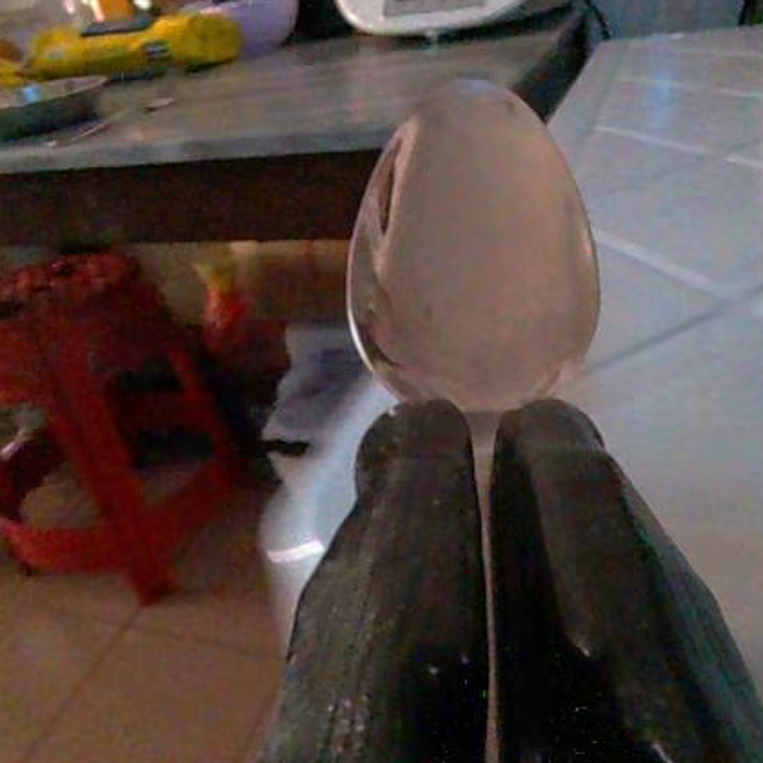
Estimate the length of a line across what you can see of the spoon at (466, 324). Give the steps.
True span ≈ 4.4 cm
Edge pixels: (347, 273), (574, 370)
Apparent span = √((574 − 347)² + (370 − 273)²) = 247 px
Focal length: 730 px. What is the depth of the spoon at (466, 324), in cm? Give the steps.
Distance = focal length × true span ÷ apparent span = 730 × 4.4 ÷ 247 = 13.0 cm
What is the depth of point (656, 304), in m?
0.220
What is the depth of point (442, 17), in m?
0.825
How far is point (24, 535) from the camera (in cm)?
112.5
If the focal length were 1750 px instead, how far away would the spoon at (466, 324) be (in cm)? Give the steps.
Distance = focal length × true span ÷ apparent span = 1750 × 4.4 ÷ 247 = 31.2 cm
